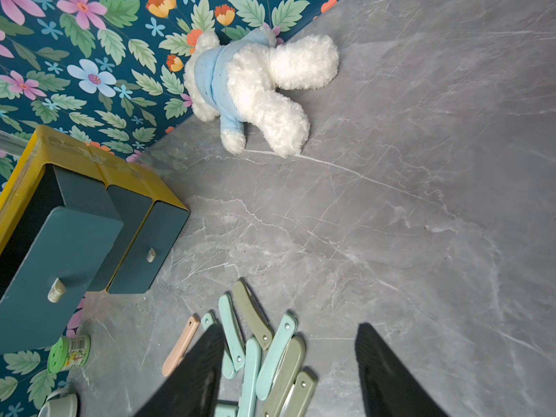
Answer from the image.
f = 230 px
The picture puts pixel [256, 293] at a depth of 34.5 cm.
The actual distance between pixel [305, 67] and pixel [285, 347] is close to 37.1 cm.
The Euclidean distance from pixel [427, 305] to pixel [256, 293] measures 21.3 cm.
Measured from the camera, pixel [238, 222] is 40.5 cm away.
